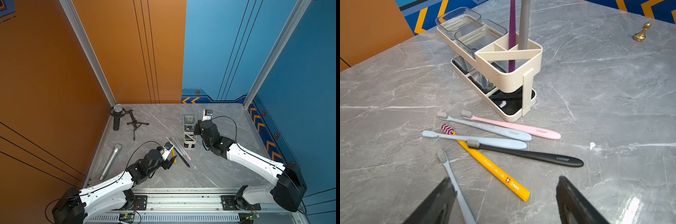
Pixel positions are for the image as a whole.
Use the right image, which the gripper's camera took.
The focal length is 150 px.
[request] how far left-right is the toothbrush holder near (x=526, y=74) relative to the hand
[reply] right by 3.0 centimeters
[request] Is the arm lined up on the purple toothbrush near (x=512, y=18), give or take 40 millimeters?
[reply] no
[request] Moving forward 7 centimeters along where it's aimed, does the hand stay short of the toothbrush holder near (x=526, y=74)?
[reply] yes
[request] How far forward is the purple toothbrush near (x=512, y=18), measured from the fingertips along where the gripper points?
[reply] 19.1 centimeters
